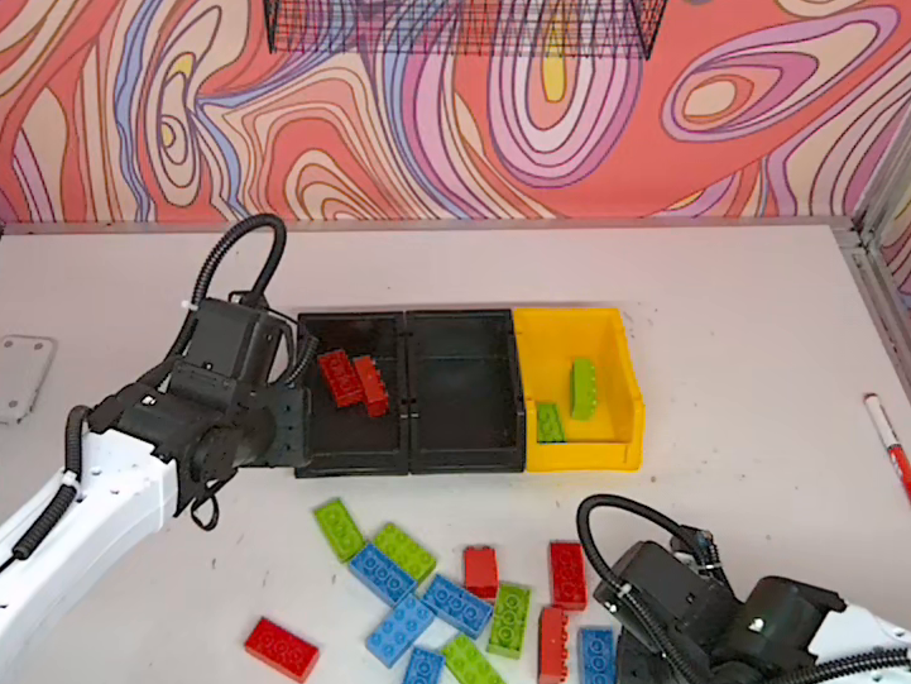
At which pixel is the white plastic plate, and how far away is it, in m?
(18, 369), 1.073 m
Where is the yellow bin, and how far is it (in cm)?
(549, 343), 107.8 cm
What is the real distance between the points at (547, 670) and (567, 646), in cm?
3.3
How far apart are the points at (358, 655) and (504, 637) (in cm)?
13.9
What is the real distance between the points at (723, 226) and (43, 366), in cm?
91.1
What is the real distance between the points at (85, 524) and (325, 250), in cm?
78.9
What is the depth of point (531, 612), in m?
0.890
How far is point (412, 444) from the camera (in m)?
0.962
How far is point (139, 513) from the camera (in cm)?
55.6
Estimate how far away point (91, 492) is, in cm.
53.6
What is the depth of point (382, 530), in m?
0.947
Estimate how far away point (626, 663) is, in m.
0.754
